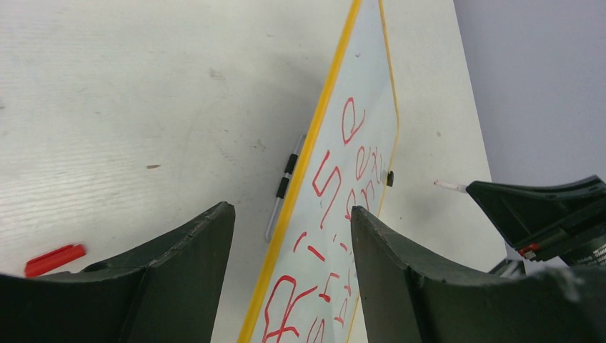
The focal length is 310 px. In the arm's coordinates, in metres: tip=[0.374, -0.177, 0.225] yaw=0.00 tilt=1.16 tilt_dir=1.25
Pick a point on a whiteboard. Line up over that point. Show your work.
Whiteboard: pixel (301, 310)
Going straight down, the gripper lands at: (178, 219)
Error right in the picture: about 0.065 m
Error up in the picture: about -0.071 m
Picture right, in the arm's axes = (cos(yaw), sin(yaw)) = (cos(0.00), sin(0.00)) = (1.000, 0.000)
Picture up, in the arm's axes = (-sin(yaw), cos(yaw)) = (0.000, 1.000)
Move = error right * picture right + error up * picture up = 0.065 * (1.000, 0.000) + (-0.071) * (0.000, 1.000) = (0.065, -0.071) m
Goal = tip + move = (0.374, -0.177) + (0.065, -0.071) = (0.439, -0.248) m
Length of the move = sqrt(0.065^2 + (-0.071)^2) = 0.096 m
Lined up already (within 0.02 m)? 0.096 >= 0.02, so no
